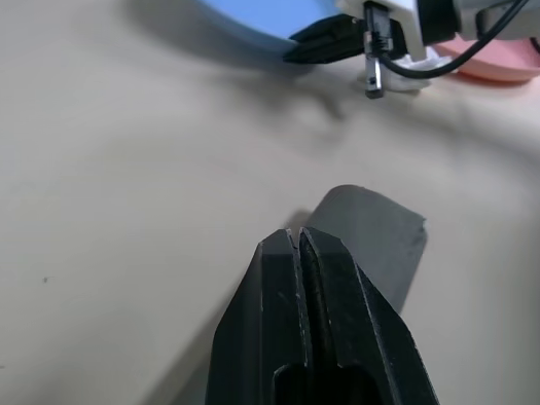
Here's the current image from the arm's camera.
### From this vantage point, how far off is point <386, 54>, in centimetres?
27.4 cm

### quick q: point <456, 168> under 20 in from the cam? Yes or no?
yes

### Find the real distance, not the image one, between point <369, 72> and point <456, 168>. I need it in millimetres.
97 mm

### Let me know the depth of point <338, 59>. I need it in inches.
13.3 in

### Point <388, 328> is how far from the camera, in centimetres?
6.6 cm

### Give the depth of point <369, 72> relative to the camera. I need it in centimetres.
28.2 cm

